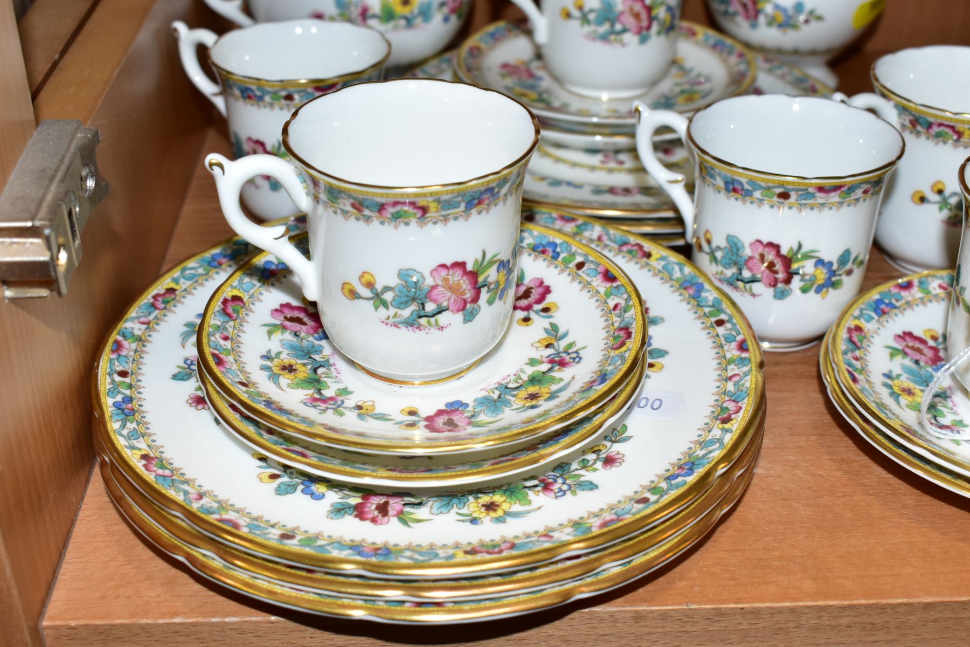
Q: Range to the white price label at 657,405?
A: I'd say 0.491 m.
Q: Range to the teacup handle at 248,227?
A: I'd say 0.466 m.
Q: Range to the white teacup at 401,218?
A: I'd say 0.445 m.
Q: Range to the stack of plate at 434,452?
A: I'd say 0.432 m.
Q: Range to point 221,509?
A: I'd say 0.443 m.
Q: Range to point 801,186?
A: I'd say 0.514 m.
